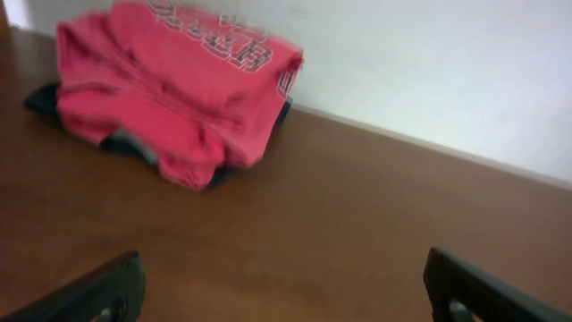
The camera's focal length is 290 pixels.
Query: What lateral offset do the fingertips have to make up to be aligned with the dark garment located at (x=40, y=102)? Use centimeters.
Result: left: 29.9
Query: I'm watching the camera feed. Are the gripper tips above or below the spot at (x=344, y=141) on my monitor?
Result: below
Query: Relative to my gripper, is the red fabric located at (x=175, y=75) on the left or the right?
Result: left
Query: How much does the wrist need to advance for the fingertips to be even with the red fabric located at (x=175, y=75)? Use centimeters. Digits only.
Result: 23.1
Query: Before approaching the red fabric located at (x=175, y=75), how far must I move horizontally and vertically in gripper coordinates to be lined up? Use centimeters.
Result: left: 11.2, up: 2.2
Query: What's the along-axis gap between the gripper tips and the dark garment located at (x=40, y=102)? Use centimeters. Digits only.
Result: 27.4
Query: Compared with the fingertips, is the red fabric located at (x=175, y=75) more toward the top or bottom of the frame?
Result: top
